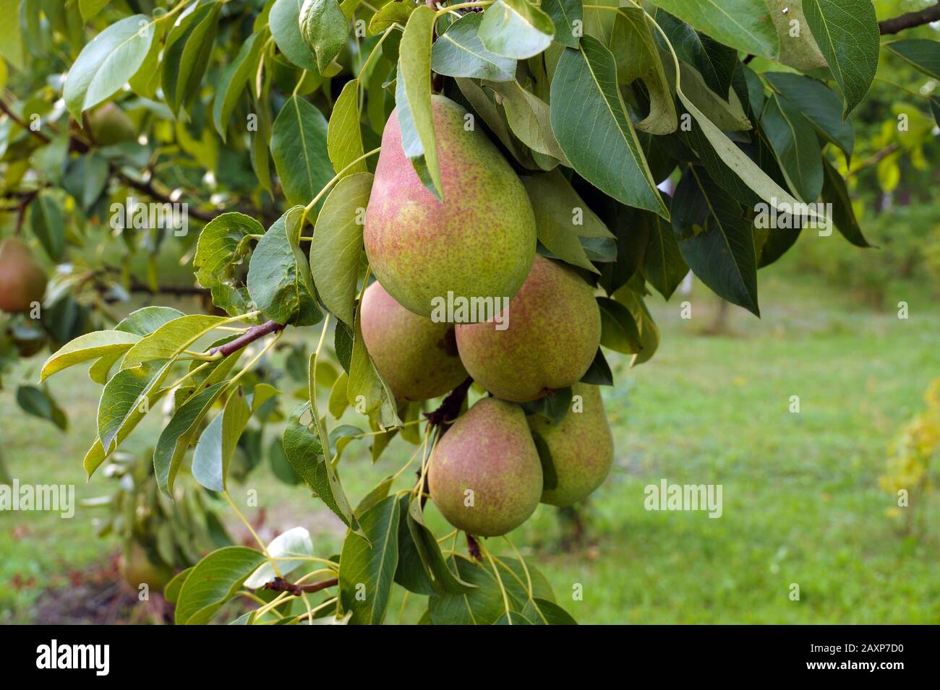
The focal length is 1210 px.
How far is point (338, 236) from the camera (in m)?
0.58
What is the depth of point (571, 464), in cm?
75.8
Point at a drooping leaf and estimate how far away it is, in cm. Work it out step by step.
Position in the image: (417, 100)
Endpoints: (413, 11), (431, 191)
Span in pixels = √((431 - 413)² + (191 - 11)²) = 181 px
Physical span ≈ 7.6 cm
Distance = focal length · physical span / span in pixels = 1210 · 7.6 / 181 = 50.8 cm
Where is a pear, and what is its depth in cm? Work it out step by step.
Position in the image: (450, 226)
Endpoints: (435, 95), (456, 298)
Span in pixels = √((456 - 435)² + (298 - 95)²) = 204 px
Physical span ≈ 9.4 cm
Distance = focal length · physical span / span in pixels = 1210 · 9.4 / 204 = 55.8 cm
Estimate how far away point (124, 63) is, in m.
0.72
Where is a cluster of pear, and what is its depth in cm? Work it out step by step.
Position in the image: (492, 344)
Endpoints: (432, 100), (534, 509)
Span in pixels = √((534 - 432)² + (509 - 100)²) = 422 px
Physical span ≈ 23.5 cm
Distance = focal length · physical span / span in pixels = 1210 · 23.5 / 422 = 67.4 cm
